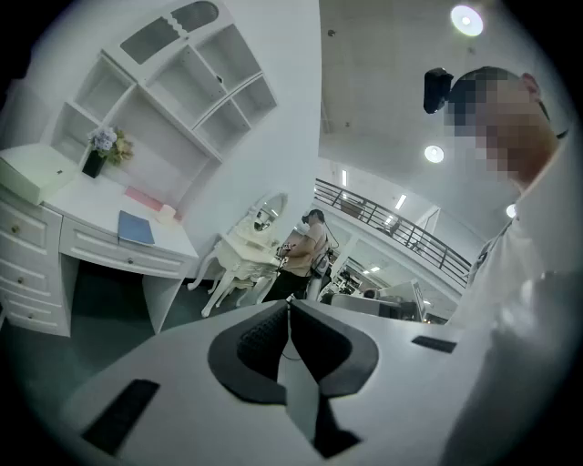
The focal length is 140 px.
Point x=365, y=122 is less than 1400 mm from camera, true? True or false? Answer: False.
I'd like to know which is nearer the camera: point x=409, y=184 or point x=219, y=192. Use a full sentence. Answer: The nearer to the camera, of point x=409, y=184 and point x=219, y=192, is point x=219, y=192.
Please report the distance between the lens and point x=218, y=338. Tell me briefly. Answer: Point x=218, y=338 lies at roughly 50 mm from the camera.
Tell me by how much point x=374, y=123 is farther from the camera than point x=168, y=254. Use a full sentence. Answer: Point x=374, y=123 is more remote from the camera than point x=168, y=254 by 2698 mm.
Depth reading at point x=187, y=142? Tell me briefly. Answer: The scene depth at point x=187, y=142 is 731 mm.
